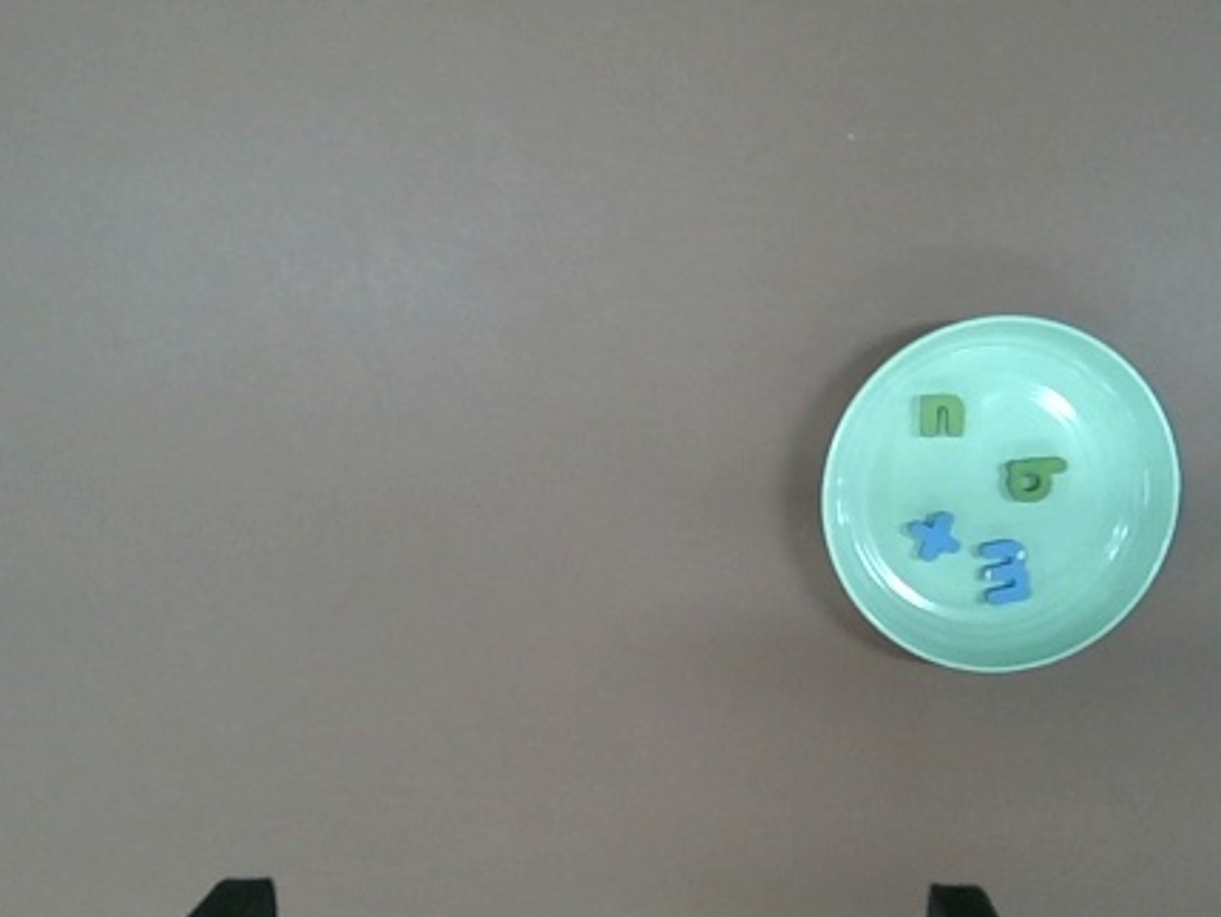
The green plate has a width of 19.9 centimetres.
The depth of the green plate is 63.5 centimetres.
